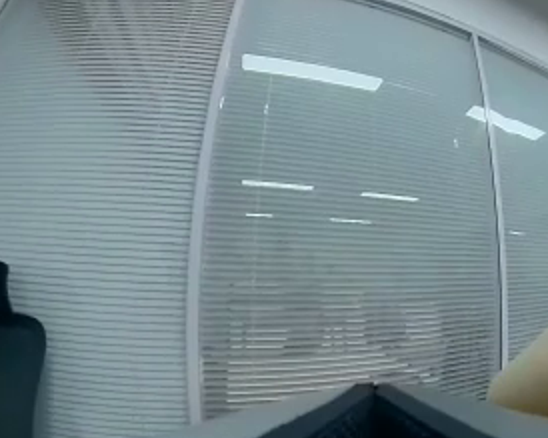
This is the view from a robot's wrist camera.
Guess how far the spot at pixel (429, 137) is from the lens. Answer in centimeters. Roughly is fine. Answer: 106cm
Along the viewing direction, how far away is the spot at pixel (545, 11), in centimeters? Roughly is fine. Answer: 142cm
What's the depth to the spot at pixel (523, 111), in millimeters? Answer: 1140mm
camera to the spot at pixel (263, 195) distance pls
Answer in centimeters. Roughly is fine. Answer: 97cm
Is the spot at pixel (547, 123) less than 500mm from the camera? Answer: No
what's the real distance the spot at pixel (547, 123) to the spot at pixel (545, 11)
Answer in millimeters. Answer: 1224mm
